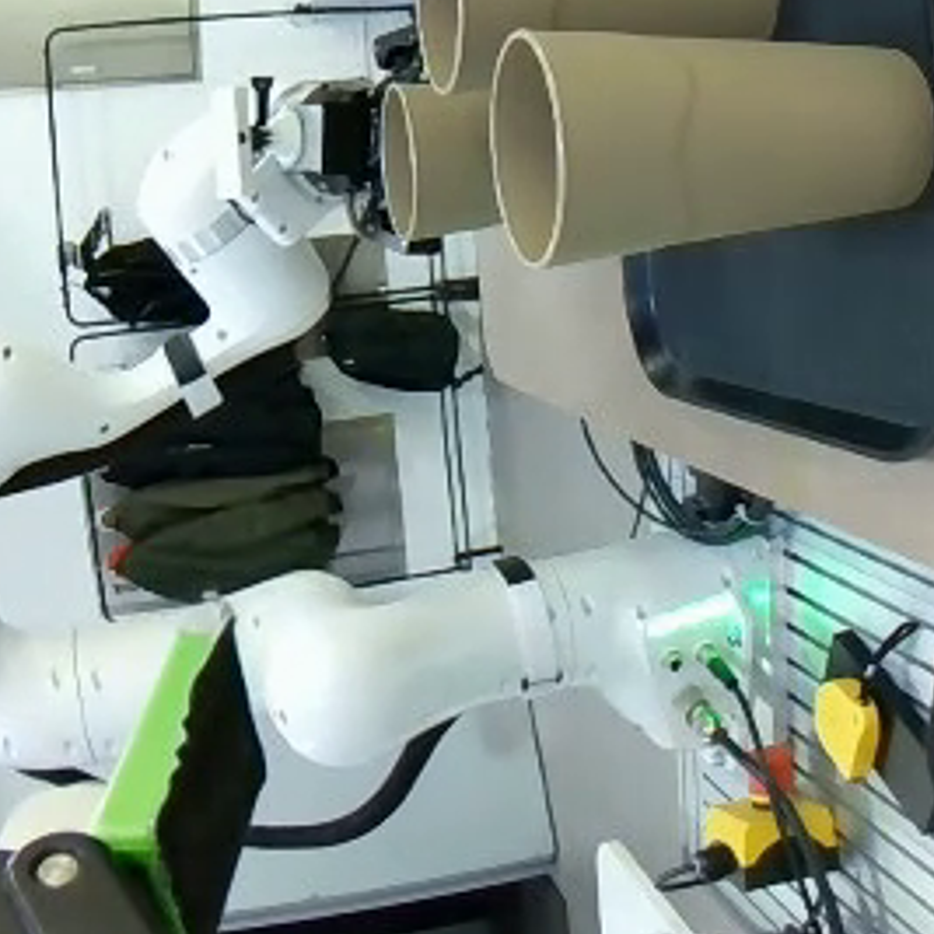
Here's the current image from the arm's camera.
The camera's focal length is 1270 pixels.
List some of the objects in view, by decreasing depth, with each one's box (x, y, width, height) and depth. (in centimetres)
- black bag: [322, 304, 143, 88]; 400.2 cm
- yellow plug: [703, 798, 137, 91]; 89.1 cm
- yellow plug: [815, 679, 70, 105]; 81.2 cm
- beige cup: [381, 84, 119, 157]; 65.2 cm

